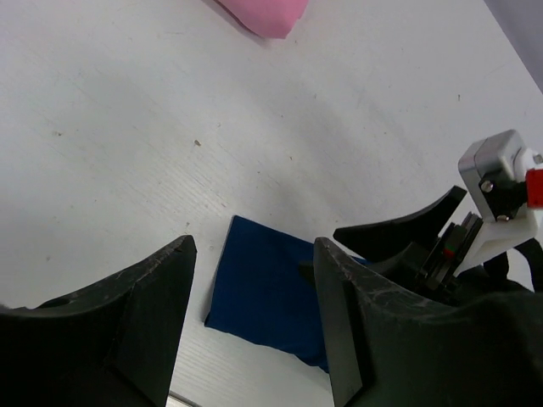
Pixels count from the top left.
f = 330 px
In the direction the gripper is pointing, how far off is the blue cloth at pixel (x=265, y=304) (centimetres)? 6.1 cm.
